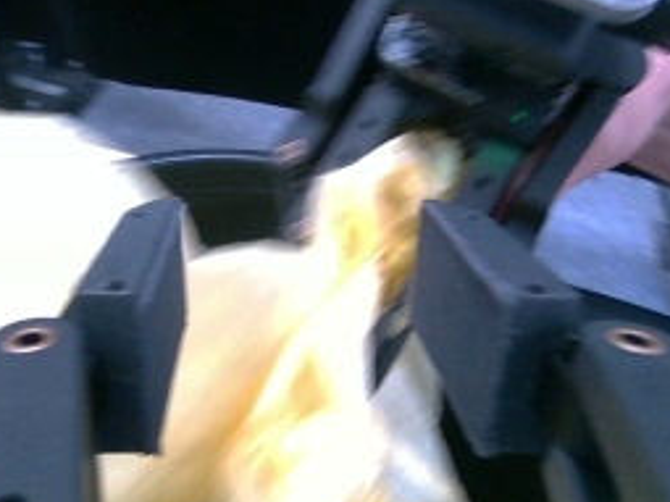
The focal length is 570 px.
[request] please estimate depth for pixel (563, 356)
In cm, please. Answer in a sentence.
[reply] Pixel (563, 356) lies at roughly 8.3 centimeters from the camera.
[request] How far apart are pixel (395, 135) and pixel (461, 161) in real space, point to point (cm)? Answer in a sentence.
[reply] The straight-line distance between pixel (395, 135) and pixel (461, 161) is 1.9 centimeters.
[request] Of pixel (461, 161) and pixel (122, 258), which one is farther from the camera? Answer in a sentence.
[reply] Seen from the camera, of pixel (122, 258) and pixel (461, 161) the further one is pixel (461, 161).
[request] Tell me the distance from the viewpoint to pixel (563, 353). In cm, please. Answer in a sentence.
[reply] Measured from the camera, pixel (563, 353) is 8.4 centimeters away.
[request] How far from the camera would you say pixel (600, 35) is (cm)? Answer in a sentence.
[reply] Looking through the camera, pixel (600, 35) is about 14.5 centimeters away.
